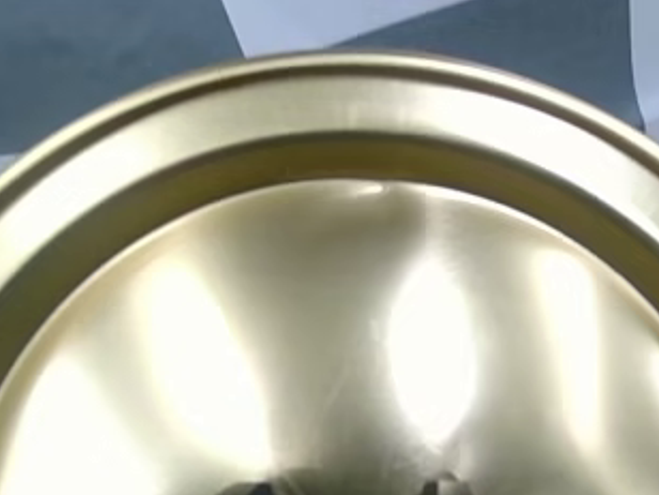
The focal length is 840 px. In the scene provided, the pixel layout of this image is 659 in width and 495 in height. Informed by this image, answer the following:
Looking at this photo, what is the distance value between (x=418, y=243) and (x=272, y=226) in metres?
0.026

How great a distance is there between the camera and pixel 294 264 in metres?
0.151

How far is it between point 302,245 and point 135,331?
3.4 centimetres

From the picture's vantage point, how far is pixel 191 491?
148 mm

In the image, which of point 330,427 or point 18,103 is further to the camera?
point 18,103

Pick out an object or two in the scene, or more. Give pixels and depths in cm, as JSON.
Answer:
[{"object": "gold lid", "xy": [386, 331], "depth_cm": 14.8}]

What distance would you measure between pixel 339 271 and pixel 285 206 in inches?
0.60

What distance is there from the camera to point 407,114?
0.477 ft

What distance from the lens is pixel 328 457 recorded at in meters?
0.144

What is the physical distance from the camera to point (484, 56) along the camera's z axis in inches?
13.65

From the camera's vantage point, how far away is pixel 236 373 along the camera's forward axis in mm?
150

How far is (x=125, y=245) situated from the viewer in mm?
156

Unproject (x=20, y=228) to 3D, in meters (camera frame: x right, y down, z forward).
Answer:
(-0.052, -0.003, 0.151)

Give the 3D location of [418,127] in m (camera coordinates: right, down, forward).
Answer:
(0.016, -0.021, 0.145)

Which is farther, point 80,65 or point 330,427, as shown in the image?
point 80,65

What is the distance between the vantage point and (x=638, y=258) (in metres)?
0.138

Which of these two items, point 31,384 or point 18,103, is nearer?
point 31,384
